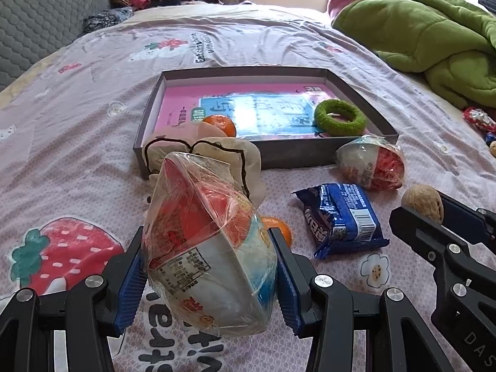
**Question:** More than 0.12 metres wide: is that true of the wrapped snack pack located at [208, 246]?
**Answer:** no

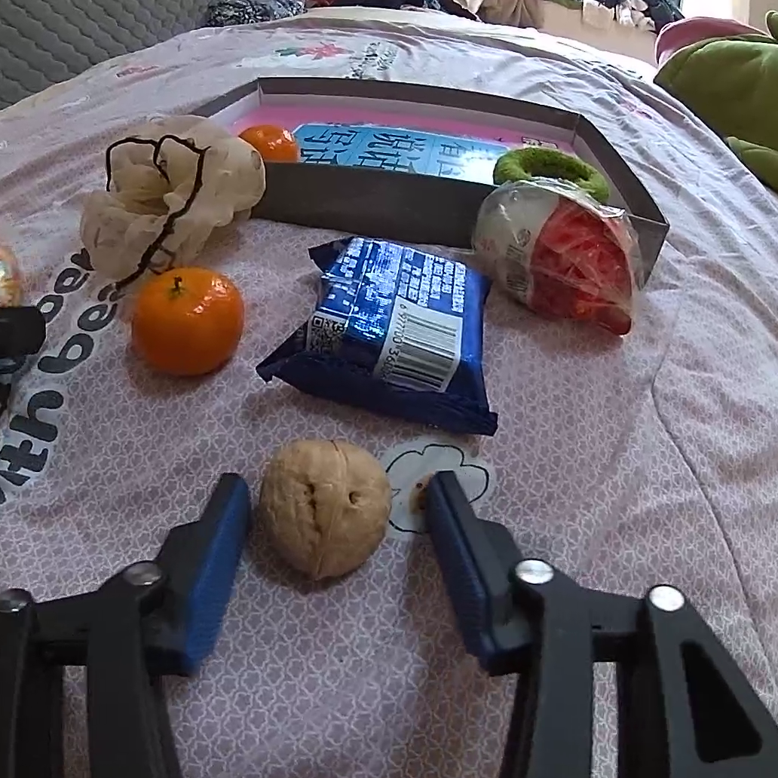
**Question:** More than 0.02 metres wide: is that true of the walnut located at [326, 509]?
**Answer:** yes

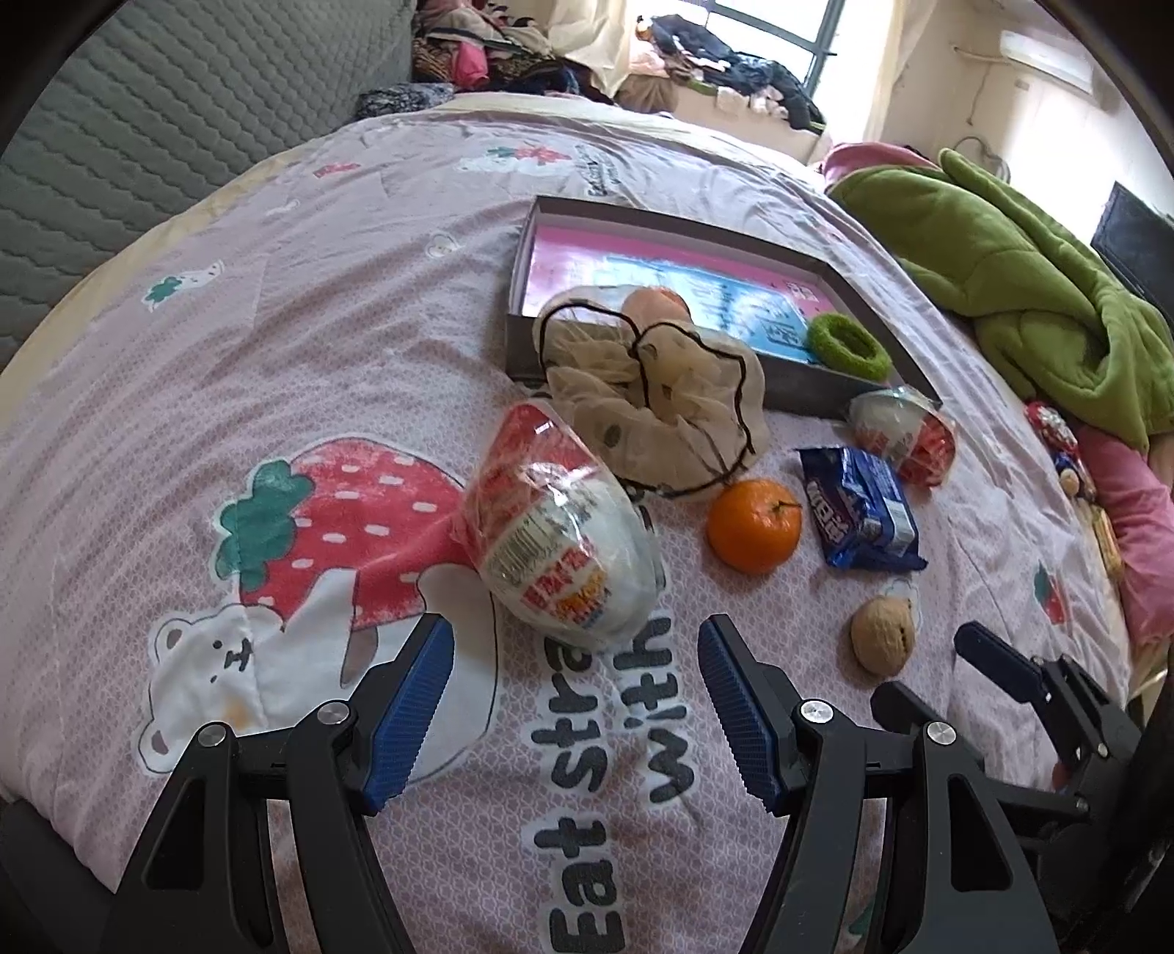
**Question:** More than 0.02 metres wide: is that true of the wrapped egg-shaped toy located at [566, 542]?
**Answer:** yes

